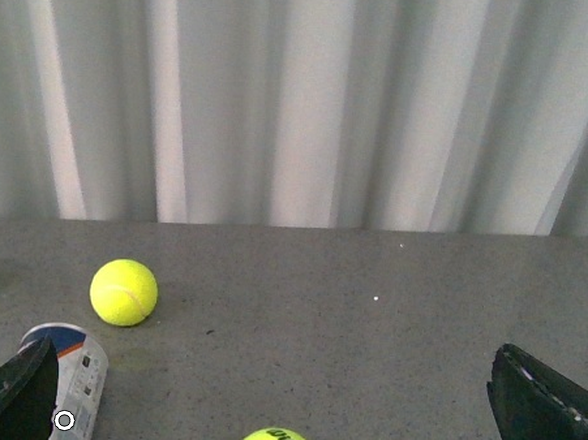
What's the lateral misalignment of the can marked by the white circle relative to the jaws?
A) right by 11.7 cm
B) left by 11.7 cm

B

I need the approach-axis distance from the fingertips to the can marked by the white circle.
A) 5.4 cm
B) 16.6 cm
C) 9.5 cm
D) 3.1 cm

B

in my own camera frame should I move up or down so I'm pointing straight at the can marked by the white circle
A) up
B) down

B

